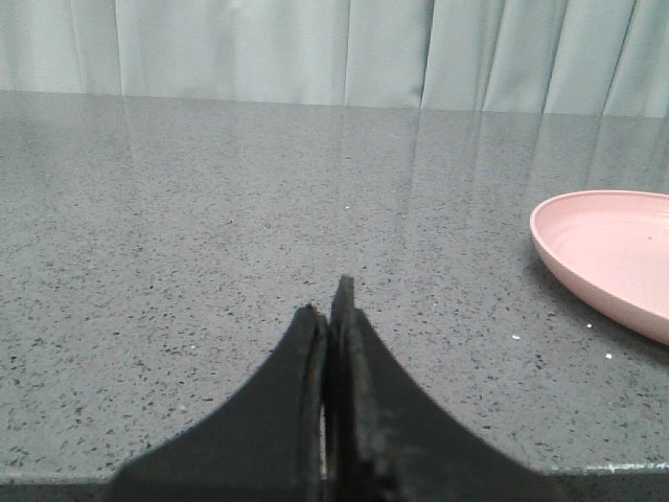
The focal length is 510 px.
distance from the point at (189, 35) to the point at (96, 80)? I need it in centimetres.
14.6
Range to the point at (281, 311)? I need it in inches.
10.6
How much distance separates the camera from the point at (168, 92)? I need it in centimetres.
73.3
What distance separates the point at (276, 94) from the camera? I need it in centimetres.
74.7
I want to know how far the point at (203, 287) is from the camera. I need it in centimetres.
28.7
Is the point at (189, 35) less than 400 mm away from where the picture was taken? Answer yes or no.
no
